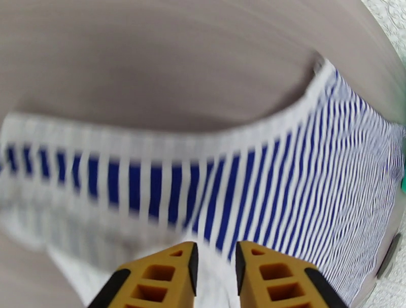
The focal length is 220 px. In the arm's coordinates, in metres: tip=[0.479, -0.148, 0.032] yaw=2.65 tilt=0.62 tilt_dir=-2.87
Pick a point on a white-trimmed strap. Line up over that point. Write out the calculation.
White-trimmed strap: pixel (152, 147)
Where the gripper would land: (195, 238)
Gap right in the image ≈ -0.021 m
Gap up in the image ≈ 0.049 m
Image right, in the arm's axes = (cos(yaw), sin(yaw)) = (cos(2.65), sin(2.65)) = (-0.882, 0.472)
Image up, in the arm's axes = (-sin(yaw), cos(yaw)) = (-0.472, -0.882)
Move = gap right × image right + gap up × image up = -0.021 × (-0.882, 0.472) + 0.049 × (-0.472, -0.882) = (-0.005, -0.053) m
Goal = tip + move = (0.479, -0.148) + (-0.005, -0.053) = (0.474, -0.201) m
Length of the move = √((-0.005)² + (-0.053)²) = 0.053 m
Lined up to begin with (within 0.02 m)? 0.053 ≥ 0.02, so no
